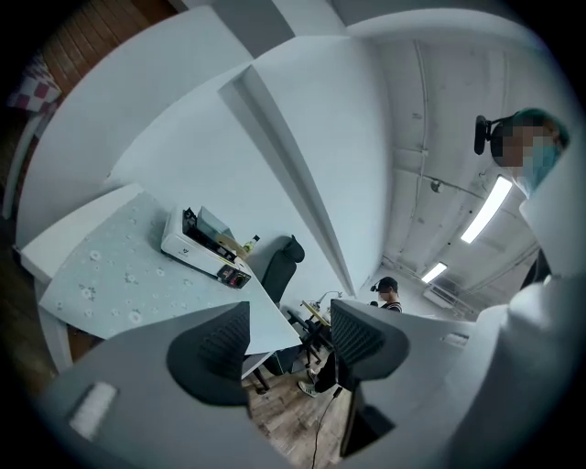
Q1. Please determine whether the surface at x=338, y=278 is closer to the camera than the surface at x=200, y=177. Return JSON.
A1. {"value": false}

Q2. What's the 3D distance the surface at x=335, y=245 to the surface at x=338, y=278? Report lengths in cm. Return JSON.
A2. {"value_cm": 115}

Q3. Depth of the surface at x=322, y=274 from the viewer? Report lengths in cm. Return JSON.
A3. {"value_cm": 194}

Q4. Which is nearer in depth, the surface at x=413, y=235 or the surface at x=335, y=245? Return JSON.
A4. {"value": "surface at x=335, y=245"}

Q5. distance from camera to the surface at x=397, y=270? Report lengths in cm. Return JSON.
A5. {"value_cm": 388}

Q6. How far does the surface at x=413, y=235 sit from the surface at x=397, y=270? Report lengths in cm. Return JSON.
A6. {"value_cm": 187}

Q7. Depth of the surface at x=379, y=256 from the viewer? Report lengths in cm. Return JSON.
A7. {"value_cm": 367}

